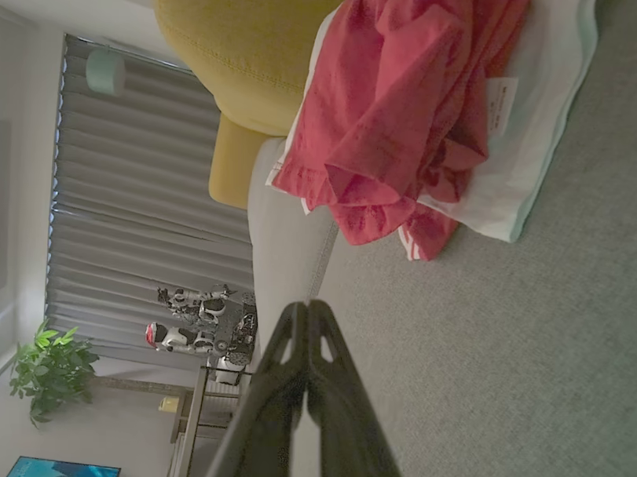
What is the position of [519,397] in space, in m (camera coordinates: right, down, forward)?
(0.083, 0.066, 0.156)

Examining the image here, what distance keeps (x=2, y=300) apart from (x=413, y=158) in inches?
166.44

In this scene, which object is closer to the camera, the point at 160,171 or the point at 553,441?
the point at 553,441

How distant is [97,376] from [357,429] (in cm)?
406.3

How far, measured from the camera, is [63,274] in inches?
146.81

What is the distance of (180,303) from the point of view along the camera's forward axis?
359.3 centimetres

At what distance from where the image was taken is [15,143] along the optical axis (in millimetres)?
3146

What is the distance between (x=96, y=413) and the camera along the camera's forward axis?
3.096 meters

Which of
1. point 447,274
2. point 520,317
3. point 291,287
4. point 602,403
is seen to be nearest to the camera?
point 602,403

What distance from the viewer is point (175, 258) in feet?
12.735

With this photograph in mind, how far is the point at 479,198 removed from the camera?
19.7cm

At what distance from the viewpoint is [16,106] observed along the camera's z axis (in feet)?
10.123

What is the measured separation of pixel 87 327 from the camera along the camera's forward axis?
12.778 ft

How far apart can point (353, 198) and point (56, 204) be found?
4.165 metres

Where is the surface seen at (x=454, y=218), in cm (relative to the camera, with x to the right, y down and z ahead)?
(7.1, -1.0, 20.8)

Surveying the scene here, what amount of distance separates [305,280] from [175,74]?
3.425 m

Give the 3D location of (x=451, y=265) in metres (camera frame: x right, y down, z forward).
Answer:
(0.073, 0.015, 0.216)

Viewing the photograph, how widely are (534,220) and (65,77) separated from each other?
13.546ft

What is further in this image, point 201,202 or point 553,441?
point 201,202

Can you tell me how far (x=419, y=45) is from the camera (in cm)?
16.5

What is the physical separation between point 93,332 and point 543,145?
15.089 ft

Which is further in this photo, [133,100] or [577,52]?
[133,100]

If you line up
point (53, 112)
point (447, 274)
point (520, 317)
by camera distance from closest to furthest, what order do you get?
point (520, 317) < point (447, 274) < point (53, 112)
